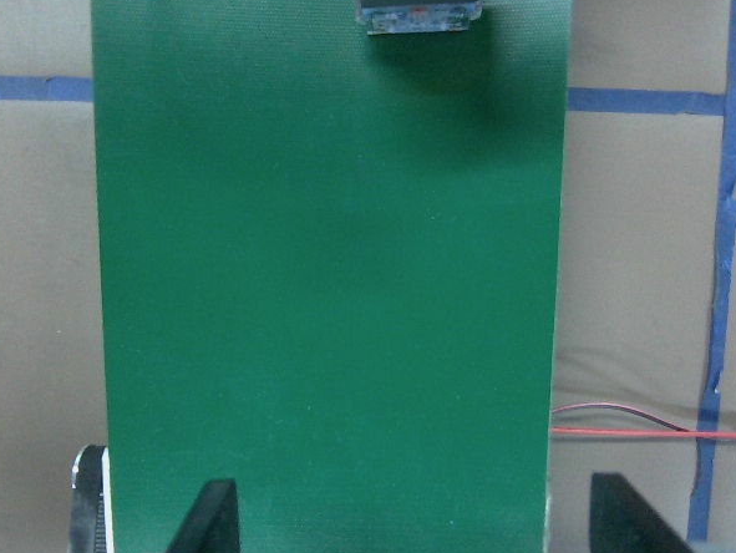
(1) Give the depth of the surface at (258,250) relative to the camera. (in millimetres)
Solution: 187 mm
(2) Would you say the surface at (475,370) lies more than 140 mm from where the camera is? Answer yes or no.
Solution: Yes
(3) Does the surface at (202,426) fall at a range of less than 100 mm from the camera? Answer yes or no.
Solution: No
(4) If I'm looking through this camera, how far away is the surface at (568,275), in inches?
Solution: 10.3 in
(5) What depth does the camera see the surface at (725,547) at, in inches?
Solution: 10.9 in
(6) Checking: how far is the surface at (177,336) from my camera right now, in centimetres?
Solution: 18.9 cm
